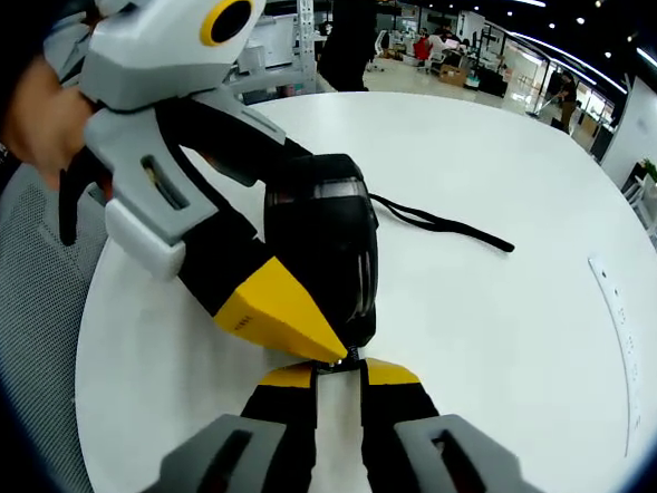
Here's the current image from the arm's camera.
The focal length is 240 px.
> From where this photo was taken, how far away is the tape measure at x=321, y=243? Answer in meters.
0.080 m
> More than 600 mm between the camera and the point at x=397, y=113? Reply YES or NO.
NO
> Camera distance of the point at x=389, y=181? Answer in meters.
0.210 m
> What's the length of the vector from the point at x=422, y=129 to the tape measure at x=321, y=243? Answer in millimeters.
291 mm
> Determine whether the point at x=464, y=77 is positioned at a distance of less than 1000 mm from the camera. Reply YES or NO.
NO
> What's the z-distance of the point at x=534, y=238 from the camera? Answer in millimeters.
164 mm
